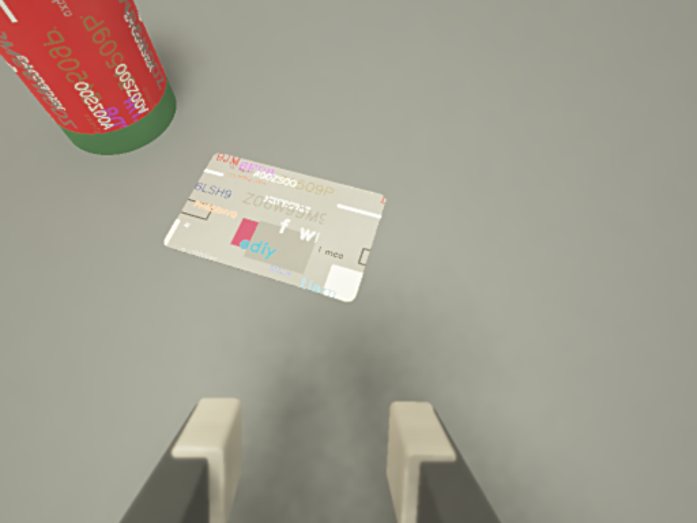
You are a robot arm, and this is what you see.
Q1. depth of point (105, 87)
A rough figure will do.
A1. 169 millimetres

Q2. Point (204, 116) or point (248, 244), farther from camera?
A2. point (204, 116)

Q3. Depth reading at the card seen at (279, 225)? A rough figure will do.
A3. 184 millimetres

